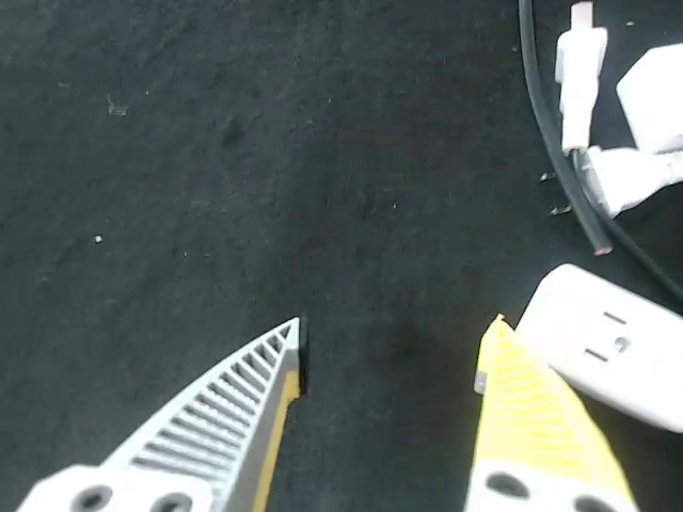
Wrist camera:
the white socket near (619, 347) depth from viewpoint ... 0.131 metres.
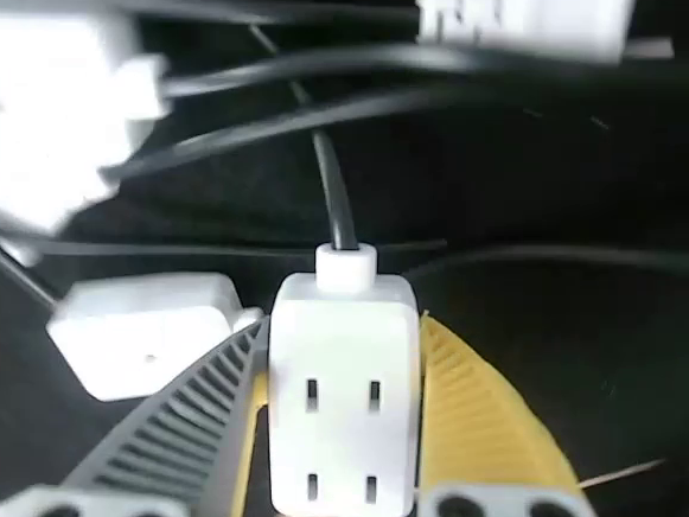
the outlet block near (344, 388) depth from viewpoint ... 0.114 metres.
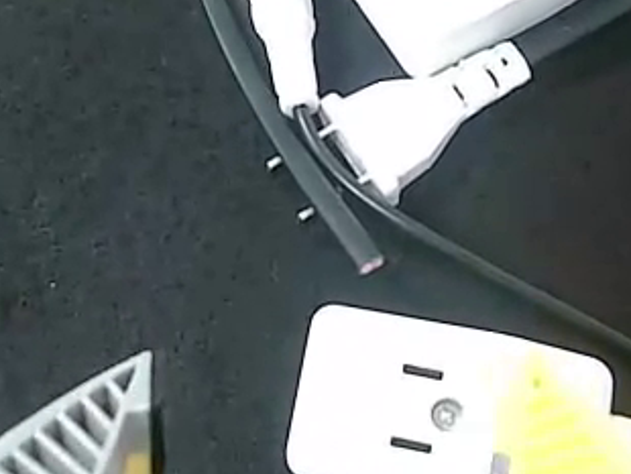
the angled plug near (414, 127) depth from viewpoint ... 0.169 metres.
